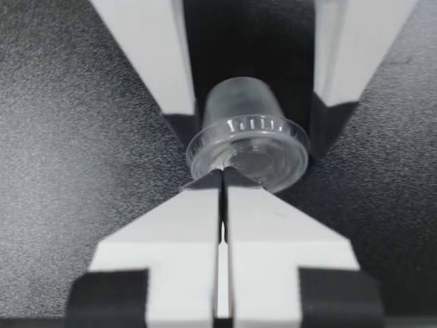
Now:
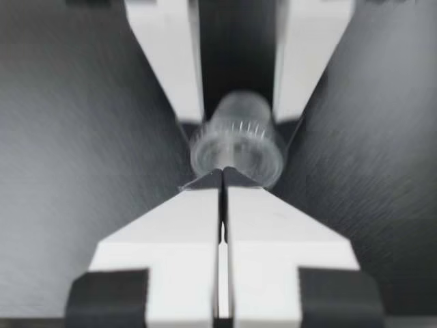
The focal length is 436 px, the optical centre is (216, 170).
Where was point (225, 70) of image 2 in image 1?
[217, 49]
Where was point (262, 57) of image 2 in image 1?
[265, 30]
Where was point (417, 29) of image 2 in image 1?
out of view
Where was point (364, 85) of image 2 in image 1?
[397, 68]
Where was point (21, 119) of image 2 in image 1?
out of view
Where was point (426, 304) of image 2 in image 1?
out of view
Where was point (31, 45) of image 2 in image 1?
out of view
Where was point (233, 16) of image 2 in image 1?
out of view
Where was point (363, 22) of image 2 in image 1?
out of view
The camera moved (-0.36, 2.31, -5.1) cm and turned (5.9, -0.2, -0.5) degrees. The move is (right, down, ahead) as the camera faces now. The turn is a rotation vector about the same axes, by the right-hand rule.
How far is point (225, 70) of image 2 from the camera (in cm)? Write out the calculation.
In image 1: (217, 49)
Lens distortion: small
With the camera's turn undone = (217, 49) rotated by (-5.9, 0.2, 0.5) degrees = (219, 96)
Parallax in y = 96 - 70 = 26 px
Pixels from centre = 96 - 170 = -74 px
Depth = (focal length * move down - pixels from centre * move ahead) / parallax = (436 * 2.31 - (-74) * (-5.1)) / 26 = (1007.16 - 377.4) / 26 = 629.76 / 26 = 24.2 cm
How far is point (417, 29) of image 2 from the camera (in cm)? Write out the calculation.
In image 1: out of view, so can't triangulate
Depth by eye ~ 24.7 cm
